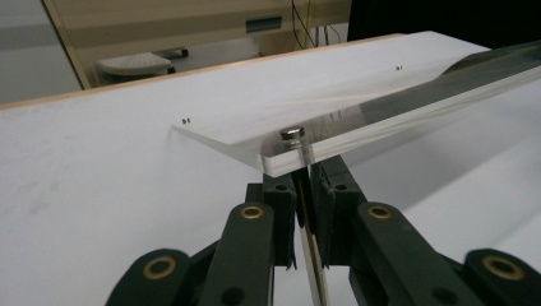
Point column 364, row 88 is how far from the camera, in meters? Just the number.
0.356

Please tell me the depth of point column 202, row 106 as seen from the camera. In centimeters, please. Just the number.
32.3

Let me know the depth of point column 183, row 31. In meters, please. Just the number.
1.298

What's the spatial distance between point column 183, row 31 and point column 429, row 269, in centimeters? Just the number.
145.1

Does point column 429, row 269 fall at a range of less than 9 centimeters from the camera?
Yes

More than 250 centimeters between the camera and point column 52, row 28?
No

